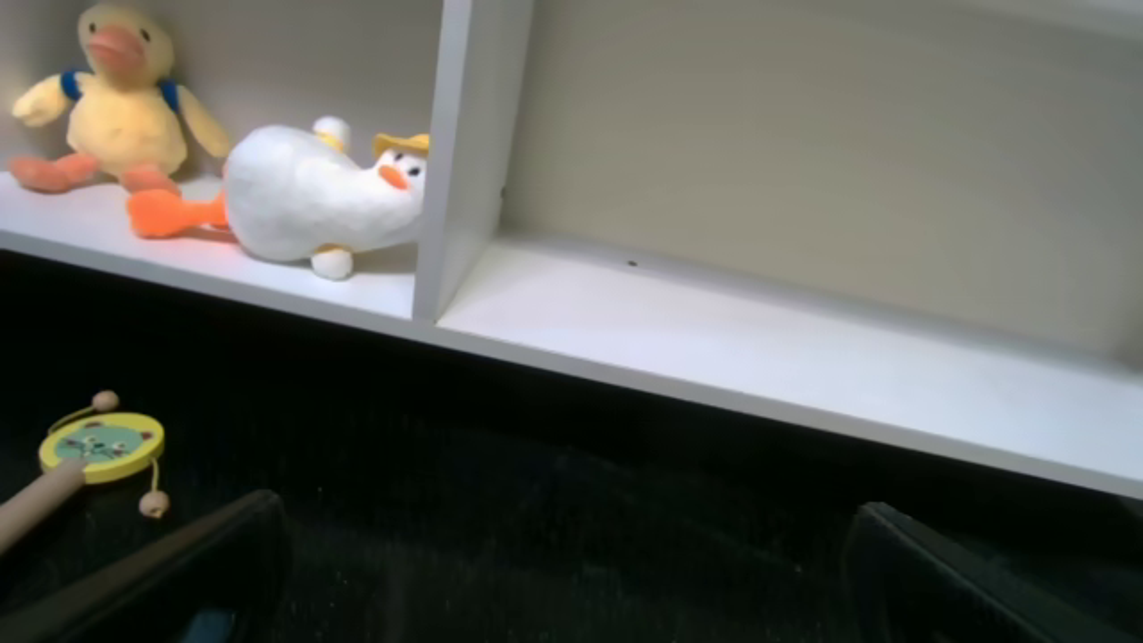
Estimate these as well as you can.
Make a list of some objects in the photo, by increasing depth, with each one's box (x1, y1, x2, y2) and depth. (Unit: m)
- yellow rattle drum: [0, 391, 170, 554]; 0.284 m
- white duck plush toy: [129, 116, 430, 280]; 0.318 m
- yellow duck plush toy: [9, 5, 230, 193]; 0.377 m

